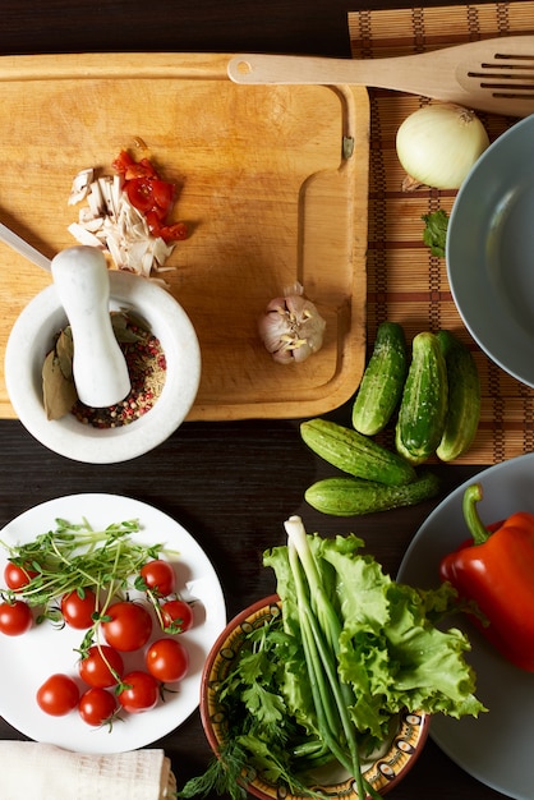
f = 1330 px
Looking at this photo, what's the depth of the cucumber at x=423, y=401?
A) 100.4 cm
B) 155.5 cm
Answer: A
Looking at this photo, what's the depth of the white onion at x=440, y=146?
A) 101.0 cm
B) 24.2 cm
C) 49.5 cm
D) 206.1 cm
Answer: A
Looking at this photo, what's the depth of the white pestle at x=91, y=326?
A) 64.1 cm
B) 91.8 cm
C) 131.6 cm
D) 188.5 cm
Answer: B
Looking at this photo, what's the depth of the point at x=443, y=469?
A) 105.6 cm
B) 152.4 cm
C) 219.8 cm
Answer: A
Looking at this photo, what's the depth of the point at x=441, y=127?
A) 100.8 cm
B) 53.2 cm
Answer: A
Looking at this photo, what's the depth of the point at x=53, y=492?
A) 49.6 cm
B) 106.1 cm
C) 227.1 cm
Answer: B
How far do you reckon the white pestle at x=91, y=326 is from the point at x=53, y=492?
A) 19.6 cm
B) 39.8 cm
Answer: A
